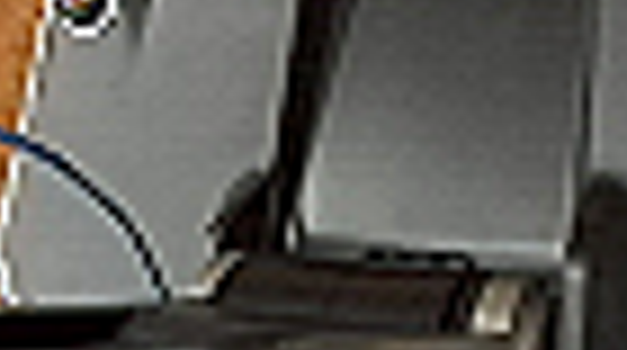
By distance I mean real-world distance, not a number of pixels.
The distance of the spot at pixel <577, 246> from the spot at pixel <497, 31> is about 6 inches.
The distance from the camera to the spot at pixel <237, 121> is 21 inches.
Judging by eye, the spot at pixel <120, 345> is 10 inches from the camera.
When the spot at pixel <13, 327> and the spot at pixel <497, 31> are compared by distance to the camera, the closer is the spot at pixel <13, 327>.
The depth of the spot at pixel <595, 255> is 16 inches.
The real-world distance between the spot at pixel <237, 121> and the spot at pixel <13, 327> is approximately 11 inches.
The spot at pixel <577, 246> is at a depth of 16 inches.
